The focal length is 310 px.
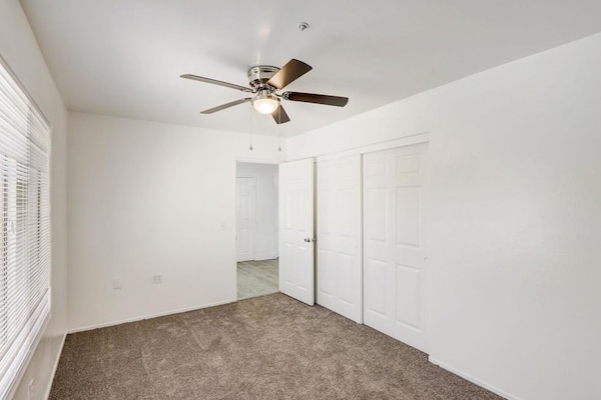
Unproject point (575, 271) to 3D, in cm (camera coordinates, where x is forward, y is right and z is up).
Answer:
(201, 178, -46)

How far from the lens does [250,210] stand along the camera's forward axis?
290 inches

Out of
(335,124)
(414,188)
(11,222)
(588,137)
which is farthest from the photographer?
(335,124)

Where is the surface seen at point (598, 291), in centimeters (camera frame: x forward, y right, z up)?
(192, 184, -56)

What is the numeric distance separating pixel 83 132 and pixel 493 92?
4137 mm

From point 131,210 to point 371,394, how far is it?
327 cm

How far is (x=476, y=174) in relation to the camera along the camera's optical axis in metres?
2.54

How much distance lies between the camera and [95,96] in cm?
296

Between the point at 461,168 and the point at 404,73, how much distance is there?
93 centimetres

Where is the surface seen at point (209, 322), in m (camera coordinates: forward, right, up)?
(3.68, -1.10, -1.47)

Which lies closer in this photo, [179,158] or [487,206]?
[487,206]

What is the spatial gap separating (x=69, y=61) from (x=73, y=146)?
1.54m

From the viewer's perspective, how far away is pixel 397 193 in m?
3.30

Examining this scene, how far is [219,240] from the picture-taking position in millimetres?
4358

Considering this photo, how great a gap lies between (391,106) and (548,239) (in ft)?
6.01

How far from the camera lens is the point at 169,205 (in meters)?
3.98

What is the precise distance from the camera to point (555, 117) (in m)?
2.11

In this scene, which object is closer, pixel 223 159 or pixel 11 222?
pixel 11 222

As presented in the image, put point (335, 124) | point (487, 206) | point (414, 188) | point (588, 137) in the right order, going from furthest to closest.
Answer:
point (335, 124) > point (414, 188) > point (487, 206) > point (588, 137)

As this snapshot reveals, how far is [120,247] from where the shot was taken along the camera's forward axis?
3684mm

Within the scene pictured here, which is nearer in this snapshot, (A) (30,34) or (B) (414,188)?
(A) (30,34)

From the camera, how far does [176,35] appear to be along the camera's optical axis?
75.1 inches

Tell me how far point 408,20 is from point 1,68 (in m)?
2.06
